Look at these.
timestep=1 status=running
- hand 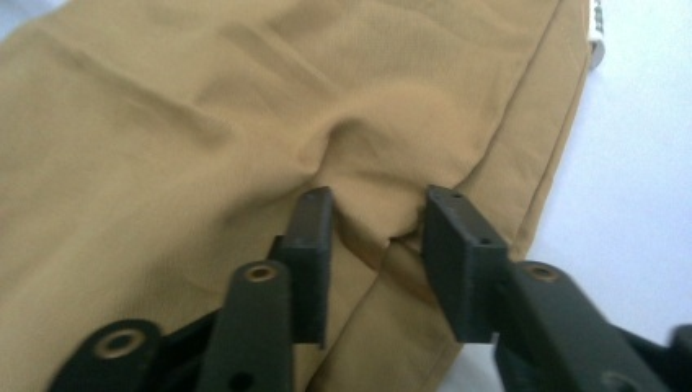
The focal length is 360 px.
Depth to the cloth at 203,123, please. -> ~11.9 cm.
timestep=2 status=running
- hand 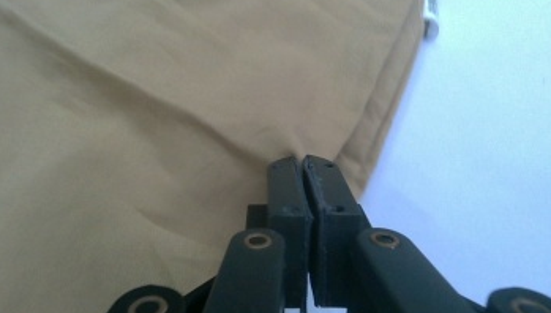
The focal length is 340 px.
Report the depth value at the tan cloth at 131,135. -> ~13.1 cm.
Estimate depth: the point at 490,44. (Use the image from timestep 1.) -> ~14.2 cm.
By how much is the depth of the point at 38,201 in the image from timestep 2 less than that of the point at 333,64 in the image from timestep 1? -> 2.5 cm.
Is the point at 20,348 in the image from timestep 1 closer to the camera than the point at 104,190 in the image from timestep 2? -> Yes.
